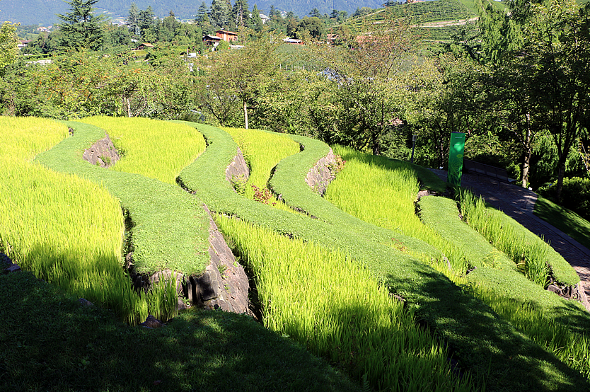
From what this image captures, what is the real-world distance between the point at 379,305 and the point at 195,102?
2336 centimetres

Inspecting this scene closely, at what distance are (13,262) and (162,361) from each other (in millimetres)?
2837

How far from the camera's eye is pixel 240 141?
13.7 metres

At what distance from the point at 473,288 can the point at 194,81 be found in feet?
76.4

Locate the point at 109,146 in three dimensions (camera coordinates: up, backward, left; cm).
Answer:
(163, -1119, 607)

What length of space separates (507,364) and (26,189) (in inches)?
292

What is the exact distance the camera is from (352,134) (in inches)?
769

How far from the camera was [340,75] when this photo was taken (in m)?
21.4

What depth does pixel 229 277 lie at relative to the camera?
475 cm

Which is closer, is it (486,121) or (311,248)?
(311,248)

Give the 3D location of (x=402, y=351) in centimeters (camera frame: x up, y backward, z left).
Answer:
(-149, -339, -104)

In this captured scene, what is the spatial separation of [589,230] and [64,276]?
14.1 m

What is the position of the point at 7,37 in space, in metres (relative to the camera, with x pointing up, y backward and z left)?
(7.40, -15.88, 13.46)

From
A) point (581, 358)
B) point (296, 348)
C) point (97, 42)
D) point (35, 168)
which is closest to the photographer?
point (296, 348)

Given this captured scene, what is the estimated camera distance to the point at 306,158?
11.9 metres

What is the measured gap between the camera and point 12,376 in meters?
2.46

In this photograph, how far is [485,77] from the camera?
1359 centimetres

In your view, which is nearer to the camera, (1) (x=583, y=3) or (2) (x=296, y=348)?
(2) (x=296, y=348)

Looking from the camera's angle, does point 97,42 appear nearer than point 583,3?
No

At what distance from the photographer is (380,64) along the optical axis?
1934cm

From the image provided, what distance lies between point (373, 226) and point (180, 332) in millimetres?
5343

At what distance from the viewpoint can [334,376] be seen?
3.08 m

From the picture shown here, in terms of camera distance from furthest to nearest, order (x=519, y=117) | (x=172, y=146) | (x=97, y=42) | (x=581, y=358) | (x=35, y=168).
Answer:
(x=97, y=42), (x=519, y=117), (x=172, y=146), (x=35, y=168), (x=581, y=358)
